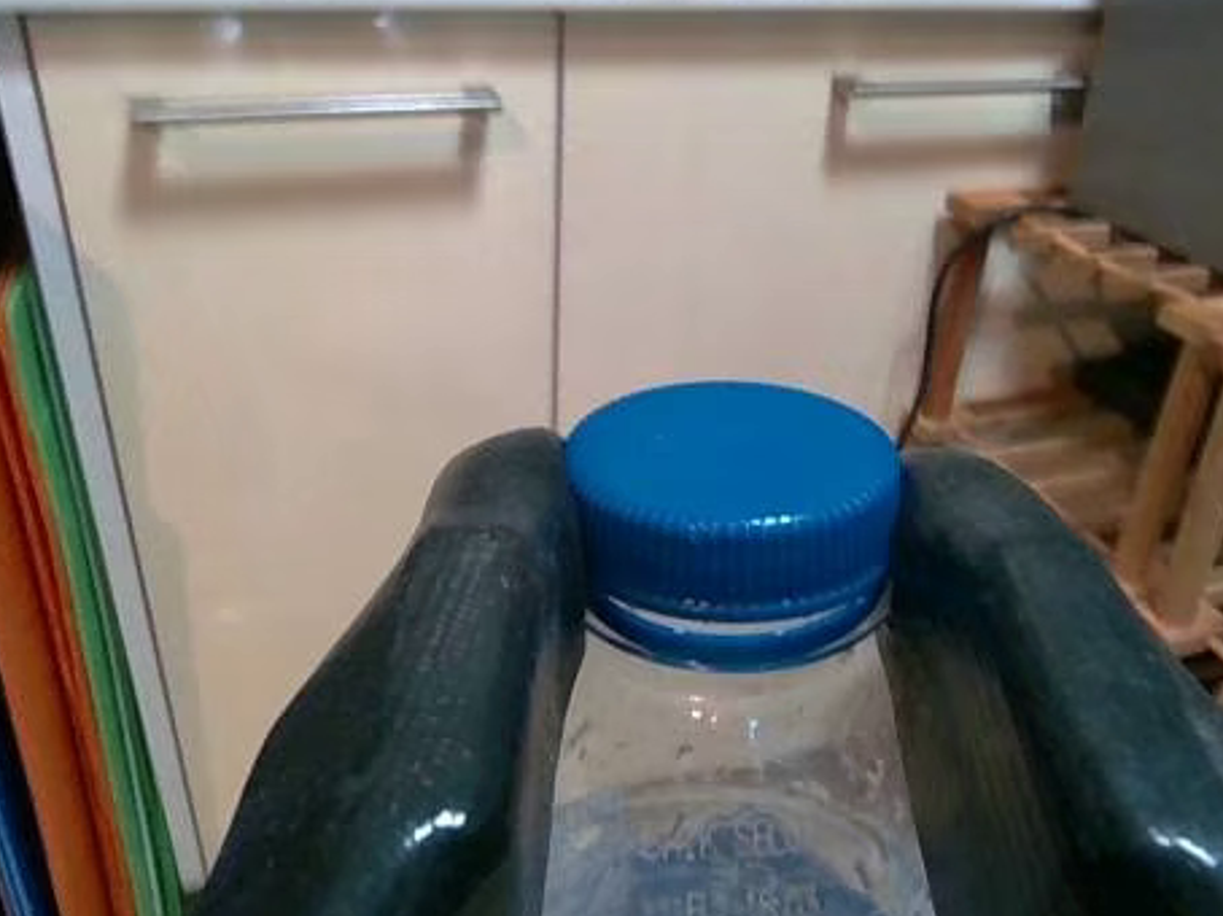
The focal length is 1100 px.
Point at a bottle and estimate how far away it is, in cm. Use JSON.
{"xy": [734, 866], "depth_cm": 9.5}
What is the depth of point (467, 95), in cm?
65.9
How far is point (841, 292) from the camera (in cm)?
82.3
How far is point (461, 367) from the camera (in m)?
0.750
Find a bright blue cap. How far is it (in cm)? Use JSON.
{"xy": [742, 502], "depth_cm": 8.3}
